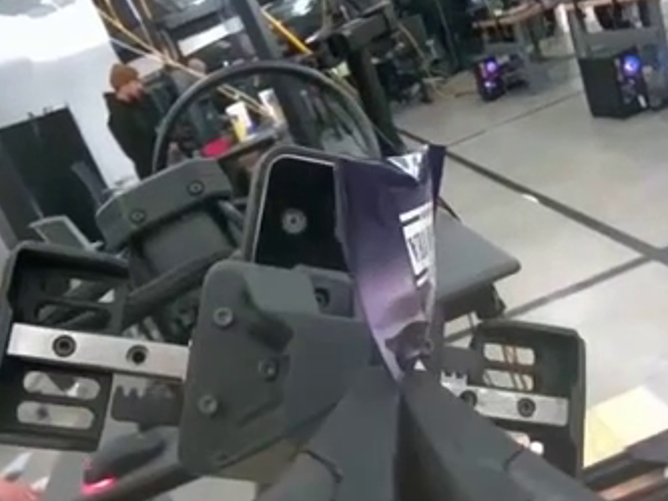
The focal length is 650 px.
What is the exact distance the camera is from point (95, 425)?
18.4 centimetres

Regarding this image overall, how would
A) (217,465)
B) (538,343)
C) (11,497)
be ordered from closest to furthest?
(217,465) → (538,343) → (11,497)

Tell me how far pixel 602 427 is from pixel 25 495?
1.28m

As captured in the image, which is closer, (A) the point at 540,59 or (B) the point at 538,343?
(B) the point at 538,343

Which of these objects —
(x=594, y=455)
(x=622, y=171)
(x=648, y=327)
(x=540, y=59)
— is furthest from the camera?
(x=540, y=59)

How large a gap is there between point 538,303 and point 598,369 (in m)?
0.59

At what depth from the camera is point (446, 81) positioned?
19.994ft

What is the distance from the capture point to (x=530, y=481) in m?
0.07

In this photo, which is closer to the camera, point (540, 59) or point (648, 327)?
point (648, 327)

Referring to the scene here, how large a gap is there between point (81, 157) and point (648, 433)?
4.91 metres

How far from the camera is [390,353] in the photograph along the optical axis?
0.11 m

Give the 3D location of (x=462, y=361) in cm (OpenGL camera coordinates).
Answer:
(4.2, -3.7, -21.3)

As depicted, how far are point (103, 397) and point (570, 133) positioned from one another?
518.6 cm

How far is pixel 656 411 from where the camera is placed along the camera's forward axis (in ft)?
2.35

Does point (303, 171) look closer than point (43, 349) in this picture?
No

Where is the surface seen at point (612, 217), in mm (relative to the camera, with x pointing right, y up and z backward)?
(1406, 164, -3285)

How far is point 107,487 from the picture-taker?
0.89 m

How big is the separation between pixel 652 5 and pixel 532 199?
5.627ft

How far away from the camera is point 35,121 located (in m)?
4.85

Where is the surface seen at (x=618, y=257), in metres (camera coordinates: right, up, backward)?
(1.271, -0.033, -2.898)

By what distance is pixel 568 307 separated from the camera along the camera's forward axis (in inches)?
104.81

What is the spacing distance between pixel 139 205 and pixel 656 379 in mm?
2157

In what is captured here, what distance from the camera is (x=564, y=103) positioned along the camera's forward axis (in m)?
5.63
